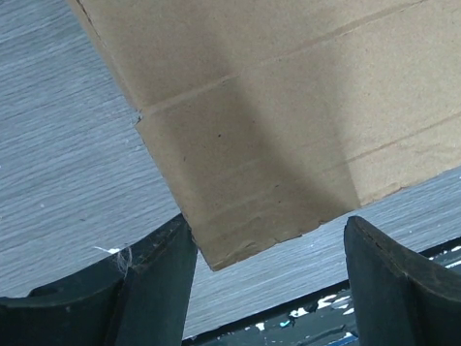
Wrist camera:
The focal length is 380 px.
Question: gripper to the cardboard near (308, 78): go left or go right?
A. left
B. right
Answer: B

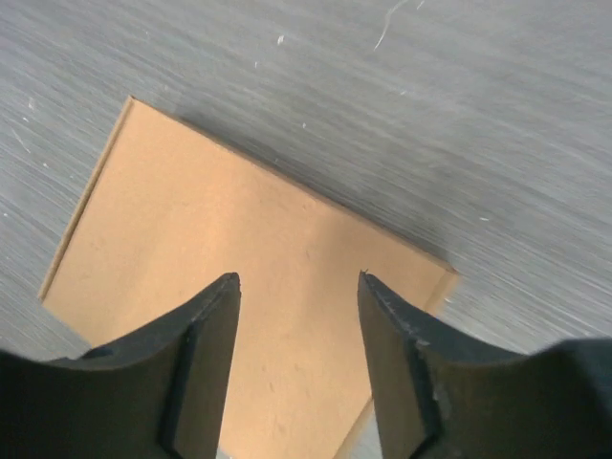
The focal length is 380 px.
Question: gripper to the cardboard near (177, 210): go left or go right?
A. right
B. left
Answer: B

